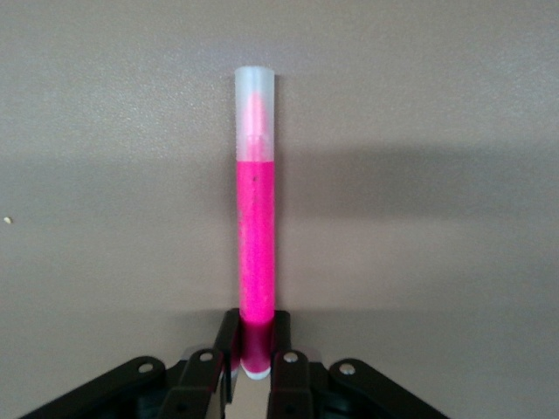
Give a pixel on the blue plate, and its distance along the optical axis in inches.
I can't spot any blue plate.
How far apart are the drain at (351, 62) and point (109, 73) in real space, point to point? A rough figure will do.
I don't see the drain anywhere in the frame.
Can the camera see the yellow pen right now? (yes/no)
no
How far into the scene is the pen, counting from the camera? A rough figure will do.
~5 inches
